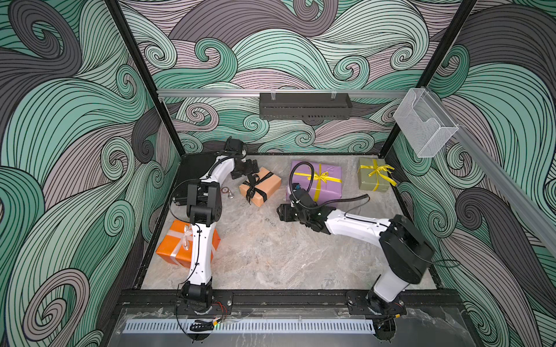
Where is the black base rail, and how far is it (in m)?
(130, 302), 0.759 m
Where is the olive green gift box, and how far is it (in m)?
(373, 173), 1.056 m
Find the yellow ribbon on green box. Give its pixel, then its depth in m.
(379, 171), 1.062 m
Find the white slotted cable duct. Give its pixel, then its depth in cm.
(157, 326), 71.0 cm
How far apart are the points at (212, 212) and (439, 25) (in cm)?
105.0
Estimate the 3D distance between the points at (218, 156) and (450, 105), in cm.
90.8
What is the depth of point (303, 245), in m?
0.89
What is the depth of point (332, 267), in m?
0.83
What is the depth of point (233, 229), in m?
0.94
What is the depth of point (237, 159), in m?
0.82
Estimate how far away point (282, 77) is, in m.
0.93
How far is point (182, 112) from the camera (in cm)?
107.3
